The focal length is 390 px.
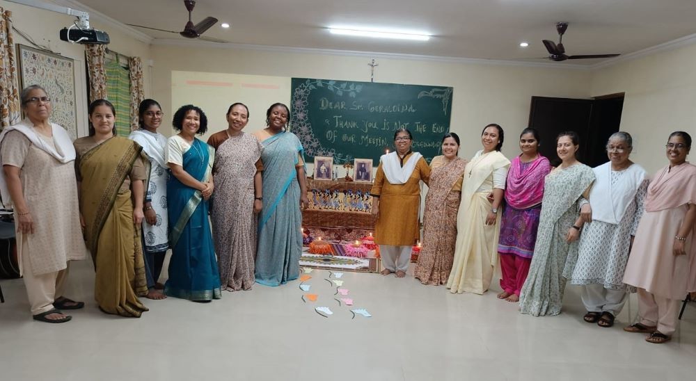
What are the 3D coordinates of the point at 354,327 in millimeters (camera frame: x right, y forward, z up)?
(44, 2619, -923)

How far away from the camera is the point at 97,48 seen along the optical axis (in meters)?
4.46

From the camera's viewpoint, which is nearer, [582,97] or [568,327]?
[568,327]

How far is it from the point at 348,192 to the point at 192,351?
2810 mm

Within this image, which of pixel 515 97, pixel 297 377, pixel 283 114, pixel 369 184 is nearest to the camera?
pixel 297 377

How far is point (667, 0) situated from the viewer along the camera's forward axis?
10.9ft

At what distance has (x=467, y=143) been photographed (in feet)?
20.4

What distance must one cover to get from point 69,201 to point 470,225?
294cm

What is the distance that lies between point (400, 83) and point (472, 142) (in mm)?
1498

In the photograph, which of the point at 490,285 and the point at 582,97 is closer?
the point at 490,285

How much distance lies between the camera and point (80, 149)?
8.28ft

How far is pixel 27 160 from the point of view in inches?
90.4

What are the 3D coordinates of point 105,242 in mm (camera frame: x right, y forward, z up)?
(-1560, 2508, -338)

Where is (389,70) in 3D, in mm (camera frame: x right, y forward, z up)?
(642, 6047, 1862)

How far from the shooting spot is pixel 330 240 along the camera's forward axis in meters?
4.71

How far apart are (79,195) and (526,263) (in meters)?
3.33

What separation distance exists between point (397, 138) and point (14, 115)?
3431 mm

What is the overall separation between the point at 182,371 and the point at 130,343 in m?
0.46

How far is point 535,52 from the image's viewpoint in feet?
17.8

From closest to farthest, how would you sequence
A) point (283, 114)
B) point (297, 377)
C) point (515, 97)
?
point (297, 377) → point (283, 114) → point (515, 97)

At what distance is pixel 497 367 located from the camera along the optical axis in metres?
2.25

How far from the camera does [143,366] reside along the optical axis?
2053 mm

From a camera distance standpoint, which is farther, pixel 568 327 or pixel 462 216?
pixel 462 216
